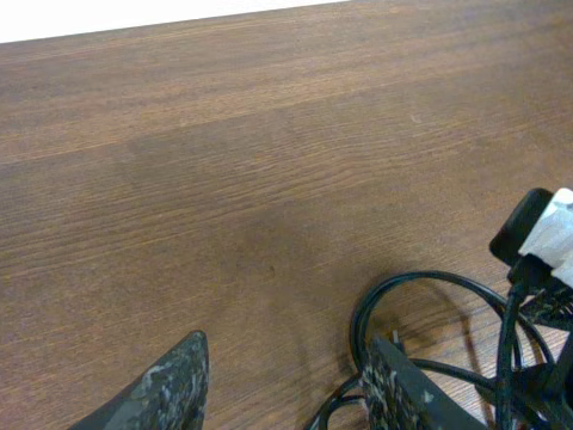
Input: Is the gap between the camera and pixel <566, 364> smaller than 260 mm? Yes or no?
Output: Yes.
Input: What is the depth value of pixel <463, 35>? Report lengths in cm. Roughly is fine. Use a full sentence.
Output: The estimated depth of pixel <463, 35> from the camera is 50 cm.
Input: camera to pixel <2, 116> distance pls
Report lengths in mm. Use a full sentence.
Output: Relative to the camera, pixel <2, 116> sits at a depth of 349 mm.
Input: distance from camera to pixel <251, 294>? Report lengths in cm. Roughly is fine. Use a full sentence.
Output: The camera is separated from pixel <251, 294> by 30 cm.
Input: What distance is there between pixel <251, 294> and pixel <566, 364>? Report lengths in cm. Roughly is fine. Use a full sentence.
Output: In the real scene, pixel <251, 294> and pixel <566, 364> are separated by 20 cm, point to point.
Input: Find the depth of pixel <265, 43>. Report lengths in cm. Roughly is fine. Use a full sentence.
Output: In this image, the depth of pixel <265, 43> is roughly 44 cm.
